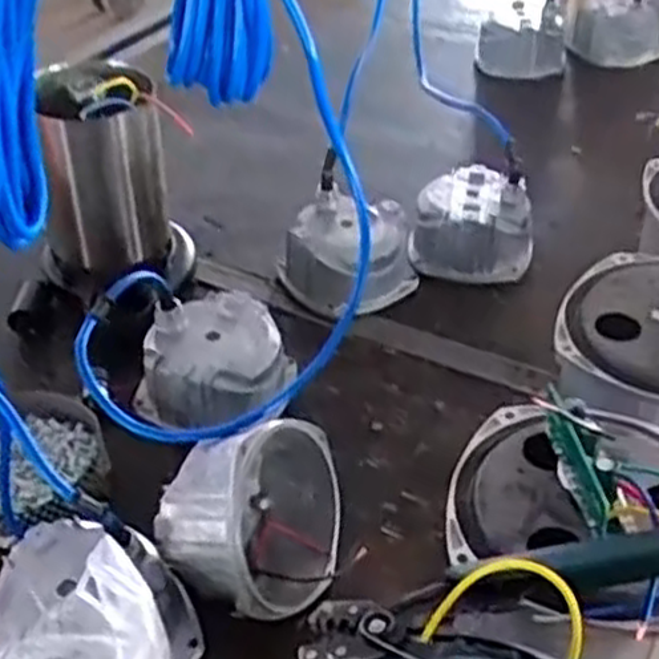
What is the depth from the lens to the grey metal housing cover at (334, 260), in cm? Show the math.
Opposite edges: (277, 275), (418, 276)
Actual size across the view: about 14.5 cm
Size in the image = sqrt((418 - 277)^2 + (276 - 275)^2) = 141 px
Focal length: about 940 px
Depth = focal length * actual size / size in the image = 940 * 14.5 / 141 = 96.7 cm
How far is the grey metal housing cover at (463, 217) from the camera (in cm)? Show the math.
Opposite edges: (408, 236), (533, 236)
Actual size across the view: about 13.2 cm
Size in the image = 533 - 408 = 125 px
Depth = focal length * actual size / size in the image = 940 * 13.2 / 125 = 99.3 cm
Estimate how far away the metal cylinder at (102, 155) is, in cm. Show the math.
Opposite edges: (96, 60), (111, 277)
Actual size across the view: about 21.3 cm
Size in the image = sqrt((111 - 96)^2 + (277 - 60)^2) = 218 px
Depth = focal length * actual size / size in the image = 940 * 21.3 / 218 = 91.8 cm
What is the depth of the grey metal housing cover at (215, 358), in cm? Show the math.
Opposite edges: (143, 363), (296, 363)
Actual size across the view: about 13.5 cm
Size in the image = 296 - 143 = 153 px
Depth = focal length * actual size / size in the image = 940 * 13.5 / 153 = 82.9 cm
